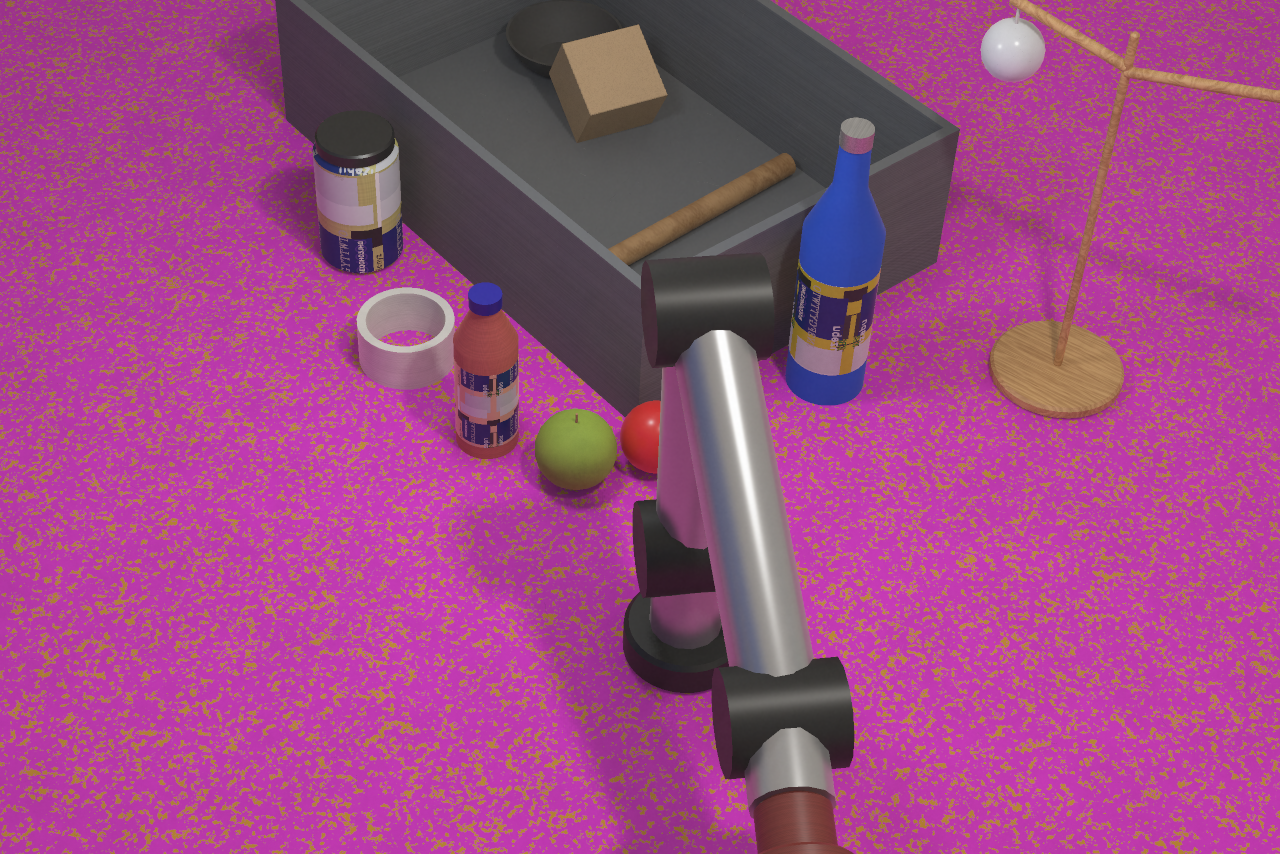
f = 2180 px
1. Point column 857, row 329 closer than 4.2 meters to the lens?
yes
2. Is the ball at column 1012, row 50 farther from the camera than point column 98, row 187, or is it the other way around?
point column 98, row 187
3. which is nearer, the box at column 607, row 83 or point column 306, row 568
point column 306, row 568
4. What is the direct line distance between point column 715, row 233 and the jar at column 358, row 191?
approximately 0.38 meters
